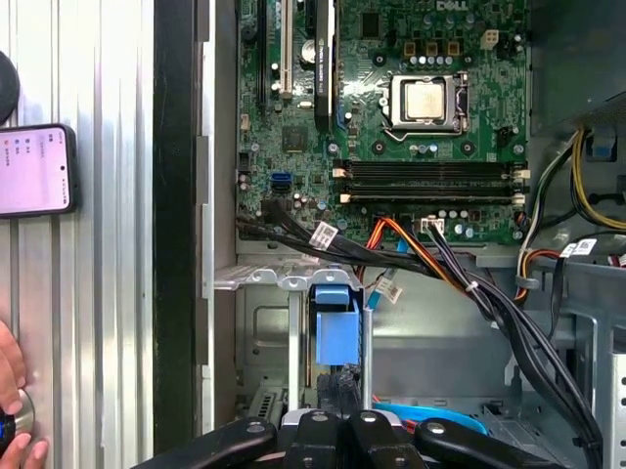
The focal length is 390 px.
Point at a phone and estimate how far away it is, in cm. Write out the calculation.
Pixel: (37, 153)
Opposite edges: (38, 125), (38, 214)
Span in pixels = 214 − 125 = 89 px
Actual span ≈ 7.9 cm
Distance from the camera = focal length × actual span / span in pixels = 390 × 7.9 / 89 = 34.6 cm
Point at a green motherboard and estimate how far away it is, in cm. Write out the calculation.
Pixel: (414, 137)
Opposite edges: (240, 122), (525, 122)
Span in pixels = 525 − 240 = 285 px
Actual span ≈ 24.2 cm
Distance from the camera = focal length × actual span / span in pixels = 390 × 24.2 / 285 = 33.1 cm
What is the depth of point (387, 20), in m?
0.326
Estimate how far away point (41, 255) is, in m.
0.354
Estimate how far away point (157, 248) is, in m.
0.174
